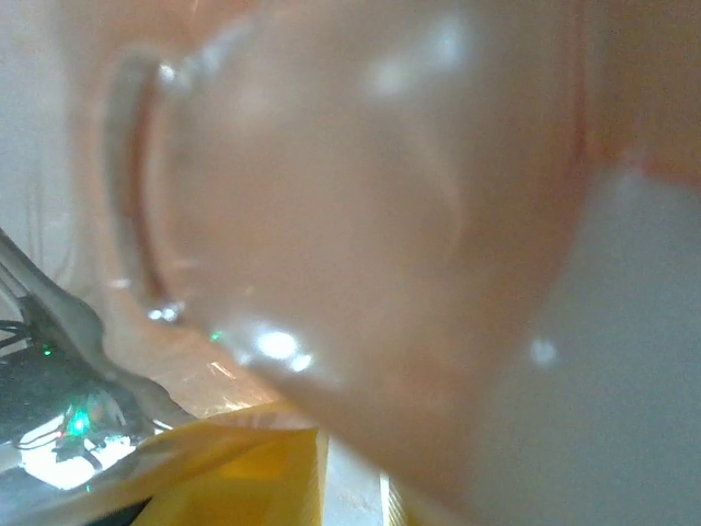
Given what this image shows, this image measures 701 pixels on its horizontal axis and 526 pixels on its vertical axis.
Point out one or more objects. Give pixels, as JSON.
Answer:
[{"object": "blurred orange glass", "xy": [330, 197]}]

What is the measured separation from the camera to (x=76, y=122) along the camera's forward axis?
18.7cm

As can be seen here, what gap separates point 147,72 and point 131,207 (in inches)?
2.26

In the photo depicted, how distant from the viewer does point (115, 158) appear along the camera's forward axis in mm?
172

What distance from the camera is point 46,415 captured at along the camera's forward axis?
29.4 cm

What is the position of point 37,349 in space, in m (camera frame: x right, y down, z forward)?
(-0.230, 0.064, 0.315)

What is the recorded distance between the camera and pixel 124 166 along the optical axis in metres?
0.170

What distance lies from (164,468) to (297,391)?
0.235 ft

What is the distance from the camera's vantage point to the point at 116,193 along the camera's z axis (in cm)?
18.1

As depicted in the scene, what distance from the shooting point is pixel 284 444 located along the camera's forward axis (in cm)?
6.9

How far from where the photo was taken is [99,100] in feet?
0.549

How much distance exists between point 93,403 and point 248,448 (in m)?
0.287

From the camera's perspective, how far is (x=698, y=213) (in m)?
0.063

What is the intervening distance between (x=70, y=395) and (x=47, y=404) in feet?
0.050

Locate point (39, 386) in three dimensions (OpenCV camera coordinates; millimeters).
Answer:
(-218, 87, 301)
